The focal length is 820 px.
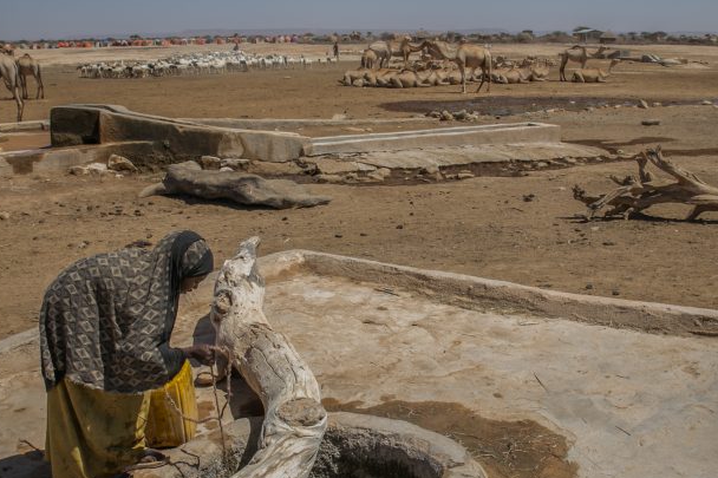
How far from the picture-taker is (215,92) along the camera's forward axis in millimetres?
25385

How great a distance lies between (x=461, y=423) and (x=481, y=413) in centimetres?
14

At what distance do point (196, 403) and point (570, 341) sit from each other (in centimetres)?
233

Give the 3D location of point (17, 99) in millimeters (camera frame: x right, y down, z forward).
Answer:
(-7734, -3152, 19029)

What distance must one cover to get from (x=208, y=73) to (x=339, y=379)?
1338 inches

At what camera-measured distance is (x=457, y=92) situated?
25.3 metres

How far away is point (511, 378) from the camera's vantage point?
4.76 metres

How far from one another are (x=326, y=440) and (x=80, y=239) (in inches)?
215

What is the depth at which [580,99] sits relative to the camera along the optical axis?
2287cm

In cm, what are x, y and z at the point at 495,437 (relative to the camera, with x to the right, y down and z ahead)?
(71, 103, 418)

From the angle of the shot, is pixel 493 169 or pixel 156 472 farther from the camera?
pixel 493 169

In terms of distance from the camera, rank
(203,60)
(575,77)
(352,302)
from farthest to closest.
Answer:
(203,60) → (575,77) → (352,302)

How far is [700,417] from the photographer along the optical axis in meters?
4.22

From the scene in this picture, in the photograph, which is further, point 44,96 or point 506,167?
point 44,96

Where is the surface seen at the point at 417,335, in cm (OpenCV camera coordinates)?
(39, 64, 538)

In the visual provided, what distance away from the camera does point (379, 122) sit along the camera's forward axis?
1611 cm

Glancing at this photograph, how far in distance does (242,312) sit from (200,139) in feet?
23.4

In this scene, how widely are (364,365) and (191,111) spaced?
14992 mm

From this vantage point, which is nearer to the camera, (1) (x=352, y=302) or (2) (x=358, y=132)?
(1) (x=352, y=302)

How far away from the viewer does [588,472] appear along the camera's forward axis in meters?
3.81

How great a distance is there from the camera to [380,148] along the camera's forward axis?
1278 centimetres

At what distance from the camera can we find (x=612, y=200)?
9.18 m

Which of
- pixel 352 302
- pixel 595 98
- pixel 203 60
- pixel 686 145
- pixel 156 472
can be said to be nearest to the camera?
pixel 156 472
